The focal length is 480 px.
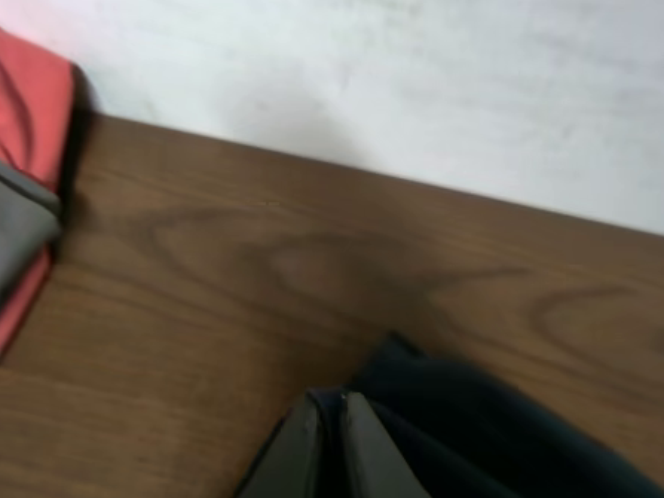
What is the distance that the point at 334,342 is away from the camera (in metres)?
0.315

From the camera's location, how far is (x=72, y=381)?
27.7cm

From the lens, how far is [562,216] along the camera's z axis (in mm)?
405

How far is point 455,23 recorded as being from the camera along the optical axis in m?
0.287

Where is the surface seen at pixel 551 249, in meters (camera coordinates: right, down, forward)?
(0.176, 0.000, 0.385)

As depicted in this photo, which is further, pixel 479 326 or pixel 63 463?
pixel 479 326

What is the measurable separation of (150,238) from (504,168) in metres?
0.269

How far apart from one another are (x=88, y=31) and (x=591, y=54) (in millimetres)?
328

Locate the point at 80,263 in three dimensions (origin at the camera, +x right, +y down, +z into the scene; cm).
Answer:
(-16.6, 1.0, 31.7)

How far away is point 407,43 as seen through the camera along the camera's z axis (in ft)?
0.991

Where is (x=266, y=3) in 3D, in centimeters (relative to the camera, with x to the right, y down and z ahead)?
(-4.0, -15.0, 29.4)

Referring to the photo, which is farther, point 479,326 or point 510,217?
point 510,217

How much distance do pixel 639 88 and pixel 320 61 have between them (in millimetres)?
205

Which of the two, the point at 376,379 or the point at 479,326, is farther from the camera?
the point at 479,326

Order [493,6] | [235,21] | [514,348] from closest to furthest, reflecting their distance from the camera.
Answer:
[493,6] < [235,21] < [514,348]

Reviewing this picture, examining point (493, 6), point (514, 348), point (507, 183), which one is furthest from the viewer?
point (507, 183)

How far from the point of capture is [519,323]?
0.343m

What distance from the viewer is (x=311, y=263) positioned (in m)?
0.344

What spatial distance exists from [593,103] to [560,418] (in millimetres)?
207

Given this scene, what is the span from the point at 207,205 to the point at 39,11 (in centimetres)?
16.9

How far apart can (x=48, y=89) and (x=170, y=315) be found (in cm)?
17.7

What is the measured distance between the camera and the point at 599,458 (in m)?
0.300

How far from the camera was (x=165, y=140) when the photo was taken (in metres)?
0.384
